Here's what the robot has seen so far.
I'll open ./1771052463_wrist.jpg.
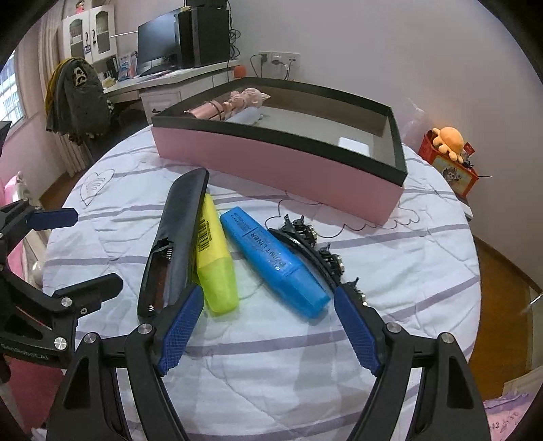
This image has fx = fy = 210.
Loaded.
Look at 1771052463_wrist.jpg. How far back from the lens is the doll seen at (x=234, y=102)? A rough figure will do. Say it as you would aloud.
Ten inches
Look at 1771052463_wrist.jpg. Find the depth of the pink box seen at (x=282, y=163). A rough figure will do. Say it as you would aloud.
Seven inches
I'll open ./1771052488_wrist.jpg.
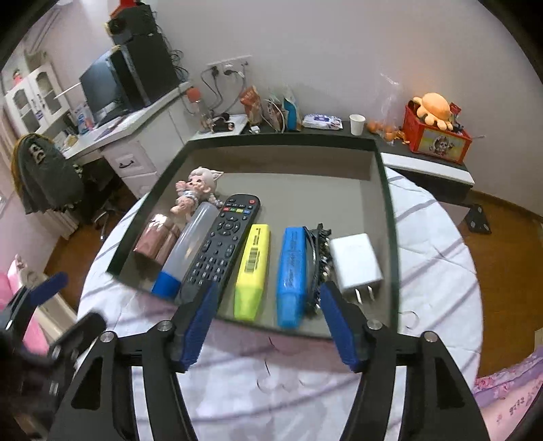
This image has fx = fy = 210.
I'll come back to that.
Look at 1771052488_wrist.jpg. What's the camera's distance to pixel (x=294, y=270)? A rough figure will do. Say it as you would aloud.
Eight inches
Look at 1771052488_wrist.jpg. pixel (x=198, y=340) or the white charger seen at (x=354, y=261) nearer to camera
Pixel (x=198, y=340)
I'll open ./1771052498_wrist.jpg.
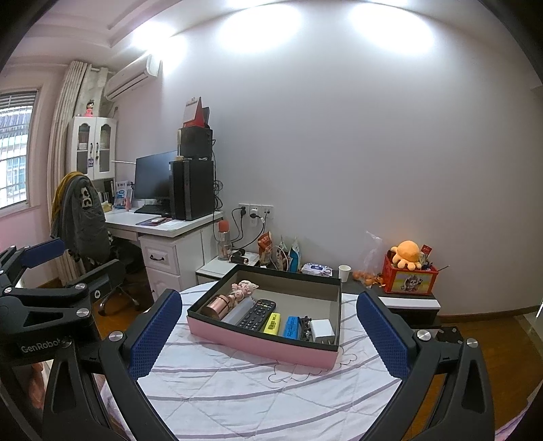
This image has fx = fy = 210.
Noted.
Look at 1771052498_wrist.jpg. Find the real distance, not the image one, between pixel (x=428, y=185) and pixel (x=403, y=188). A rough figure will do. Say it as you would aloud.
Eight inches
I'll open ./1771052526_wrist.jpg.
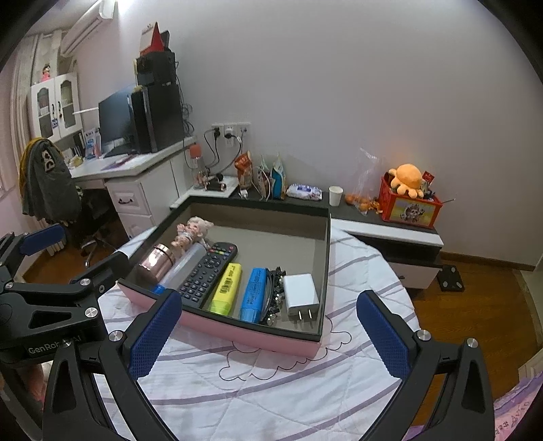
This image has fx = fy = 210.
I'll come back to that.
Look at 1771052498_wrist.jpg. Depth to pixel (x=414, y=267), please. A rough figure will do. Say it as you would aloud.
Thirty-seven inches
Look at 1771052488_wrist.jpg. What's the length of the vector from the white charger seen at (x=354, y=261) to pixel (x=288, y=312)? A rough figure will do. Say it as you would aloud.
Three inches
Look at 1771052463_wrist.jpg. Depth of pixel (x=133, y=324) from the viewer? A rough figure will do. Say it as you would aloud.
Four inches
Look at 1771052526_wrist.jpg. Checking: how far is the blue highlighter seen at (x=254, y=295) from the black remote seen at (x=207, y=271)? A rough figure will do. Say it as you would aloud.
Three inches
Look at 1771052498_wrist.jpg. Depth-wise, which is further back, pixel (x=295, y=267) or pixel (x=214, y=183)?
Pixel (x=214, y=183)
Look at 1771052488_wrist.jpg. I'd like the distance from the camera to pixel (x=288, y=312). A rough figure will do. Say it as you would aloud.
Seven inches
